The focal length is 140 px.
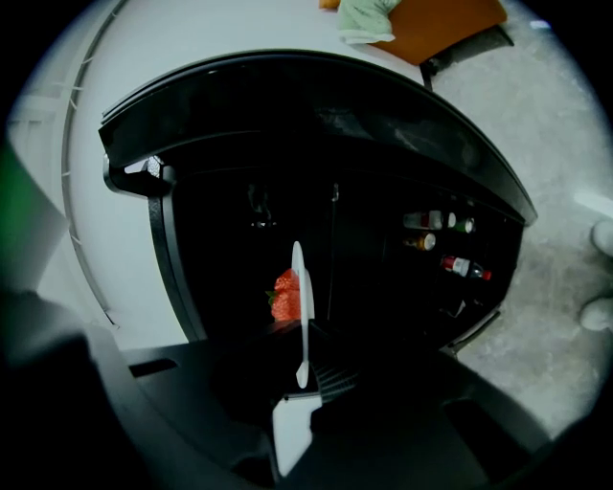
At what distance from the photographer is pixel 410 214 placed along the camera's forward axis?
0.424 m

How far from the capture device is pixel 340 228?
434mm

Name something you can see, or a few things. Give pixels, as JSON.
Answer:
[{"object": "plate", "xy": [306, 295]}, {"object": "red strawberries", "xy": [284, 295]}]

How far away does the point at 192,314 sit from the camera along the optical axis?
12.4 cm

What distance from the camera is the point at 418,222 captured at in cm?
39.6

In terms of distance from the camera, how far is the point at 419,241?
0.392 meters

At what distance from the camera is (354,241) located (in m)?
0.449

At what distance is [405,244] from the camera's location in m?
0.445

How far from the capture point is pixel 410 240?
426 millimetres
